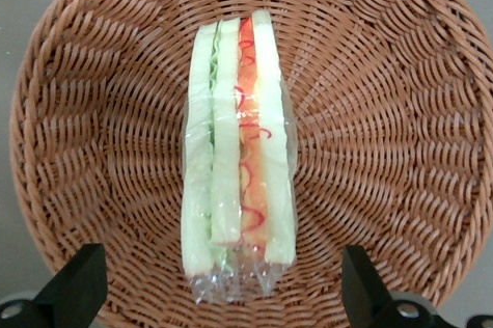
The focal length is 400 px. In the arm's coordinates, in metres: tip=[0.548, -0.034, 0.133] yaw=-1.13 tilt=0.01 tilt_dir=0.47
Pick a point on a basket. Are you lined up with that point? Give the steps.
Basket: pixel (391, 70)
Where the gripper would land: (227, 250)
Error right in the image ≈ 0.102 m
Error up in the image ≈ 0.070 m
Image right, in the arm's axes = (cos(yaw), sin(yaw)) = (cos(-1.13), sin(-1.13)) = (0.427, -0.904)
Image up, in the arm's axes = (-sin(yaw), cos(yaw)) = (0.904, 0.427)
Move = error right · image right + error up · image up = 0.102 · (0.427, -0.904) + 0.070 · (0.904, 0.427) = (0.107, -0.062) m
Target = tip + move = (0.548, -0.034) + (0.107, -0.062) = (0.655, -0.096) m
Length of the move = √(0.107² + (-0.062)²) = 0.124 m
Lined up (within 0.02 m)? 0.124 ≥ 0.02, so no
